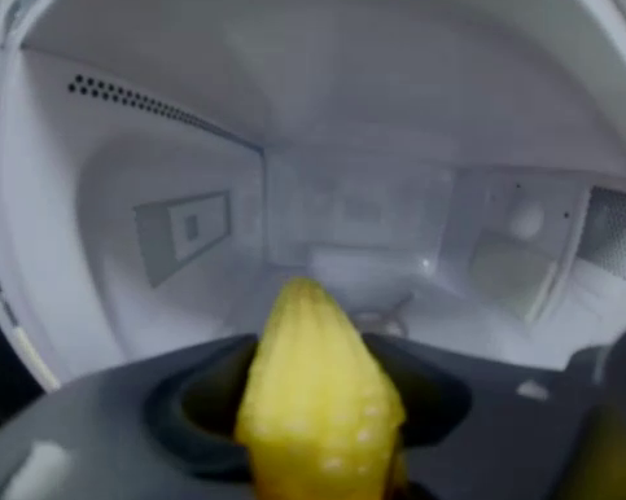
In this image, the depth of the surface at (x=424, y=330) is roughly 7 in.
As far as I can tell, the surface at (x=417, y=222) is 11 in from the camera.
Of the surface at (x=204, y=279) and the surface at (x=393, y=189), the one sitting further away is the surface at (x=393, y=189).
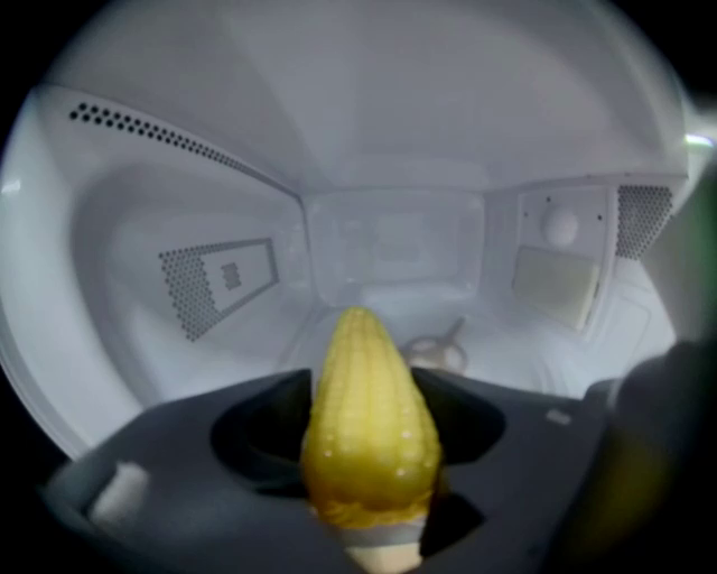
In this image, the depth of the surface at (x=381, y=184) is roughly 8 in.
As far as I can tell, the surface at (x=359, y=387) is 3 in from the camera.
Of the surface at (x=335, y=299) and the surface at (x=468, y=361), the one sitting further away is the surface at (x=335, y=299).
